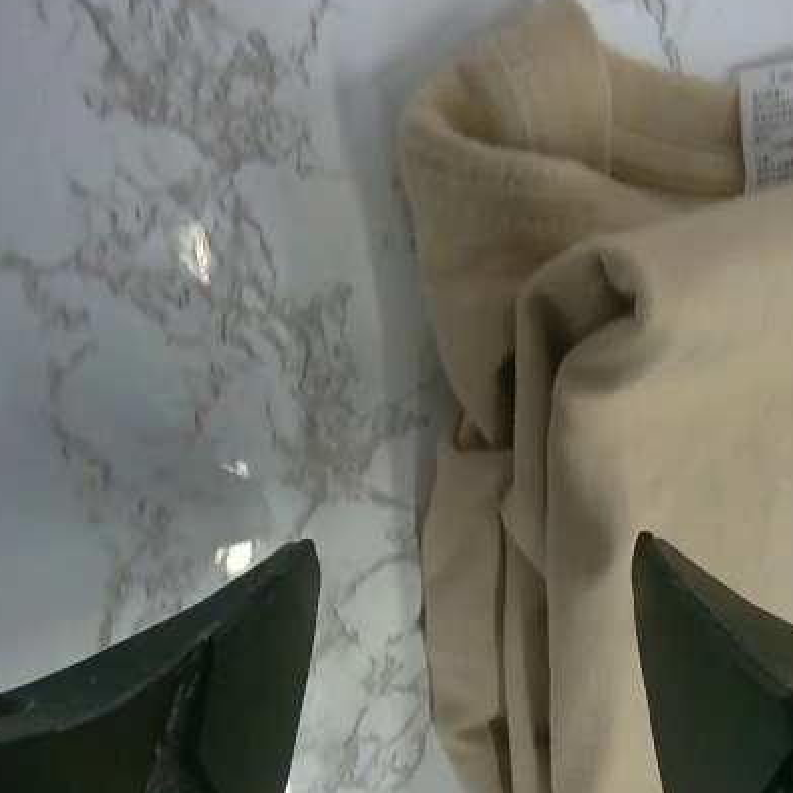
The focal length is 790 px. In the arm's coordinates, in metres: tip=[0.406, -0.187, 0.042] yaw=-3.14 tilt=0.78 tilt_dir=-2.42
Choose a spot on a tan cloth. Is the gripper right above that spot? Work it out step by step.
Tan cloth: pixel (761, 379)
Spot straight below the gripper: (388, 503)
Gap right in the picture ≈ 0.070 m
Gap up in the picture ≈ 0.026 m
Picture right, in the arm's axes = (cos(yaw), sin(yaw)) = (cos(-3.14), sin(-3.14)) = (-1.000, -0.002)
Picture up, in the arm's axes = (-sin(yaw), cos(yaw)) = (0.002, -1.000)
Move = gap right × picture right + gap up × picture up = 0.070 × (-1.000, -0.002) + 0.026 × (0.002, -1.000) = (-0.070, -0.026) m
Target = tip + move = (0.406, -0.187) + (-0.070, -0.026) = (0.336, -0.213) m
Distance to move = √((-0.070)² + (-0.026)²) = 0.075 m
Lined up (within 0.02 m)? 0.075 ≥ 0.02, so no
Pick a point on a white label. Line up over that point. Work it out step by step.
White label: pixel (783, 101)
Spot straight below the gripper: (388, 503)
Gap right in the picture ≈ 0.113 m
Gap up in the picture ≈ 0.082 m
Picture right, in the arm's axes = (cos(yaw), sin(yaw)) = (cos(-3.14), sin(-3.14)) = (-1.000, -0.002)
Picture up, in the arm's axes = (-sin(yaw), cos(yaw)) = (0.002, -1.000)
Move = gap right × picture right + gap up × picture up = 0.113 × (-1.000, -0.002) + 0.082 × (0.002, -1.000) = (-0.113, -0.082) m
Target = tip + move = (0.406, -0.187) + (-0.113, -0.082) = (0.293, -0.269) m
Distance to move = √((-0.113)² + (-0.082)²) = 0.140 m
Lined up already (within 0.02 m)? 0.140 ≥ 0.02, so no
